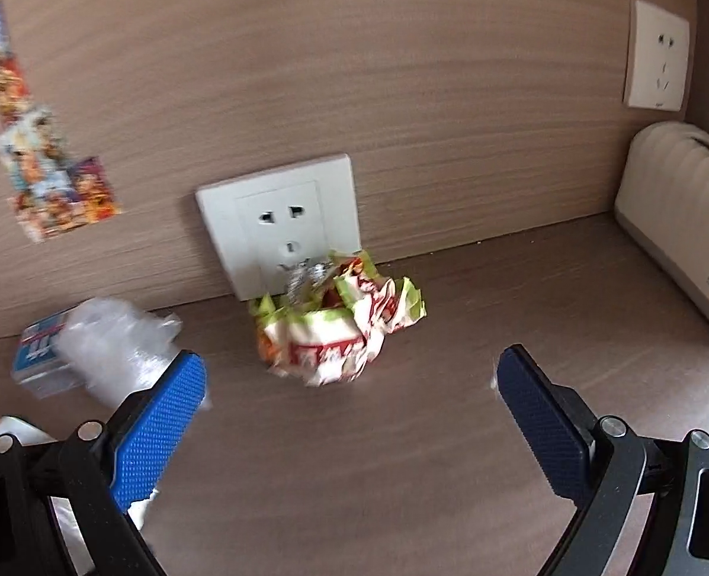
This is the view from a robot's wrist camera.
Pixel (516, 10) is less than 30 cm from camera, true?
Yep.

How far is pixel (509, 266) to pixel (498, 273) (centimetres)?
Roughly 1.1 cm.

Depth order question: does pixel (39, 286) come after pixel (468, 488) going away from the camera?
Yep.

